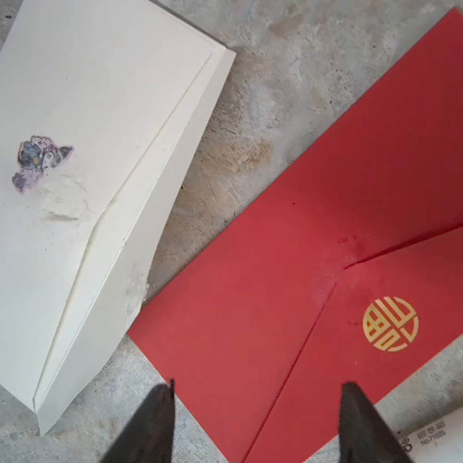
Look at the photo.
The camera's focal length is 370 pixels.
(1) Two claims: the red envelope @ <445, 189> is to the left of the white envelope @ <106, 81>, or the red envelope @ <445, 189> is to the right of the white envelope @ <106, 81>, from the camera's view. Which direction appears in the false claim: left or right?
Solution: Left
(2) With a dark bar growing down from the image's top, would the white envelope @ <106, 81> stay uncovered longer than the red envelope @ <445, 189>?
Solution: No
(3) Suppose a life-size photo of the gold emblem is scaled to the real-world size of the white envelope @ <106, 81>. Does it get reduced?
Solution: No
(4) If I'm setting the red envelope @ <445, 189> down, will it need less room than the gold emblem?
Solution: No
(5) If the gold emblem and the white envelope @ <106, 81> exchange spots in this image, where does the white envelope @ <106, 81> sit relative to the gold emblem, left or right?
Solution: Right
(6) Suppose the picture is rotated 270 degrees clockwise. Is the gold emblem then in the top or bottom half?
Solution: Top
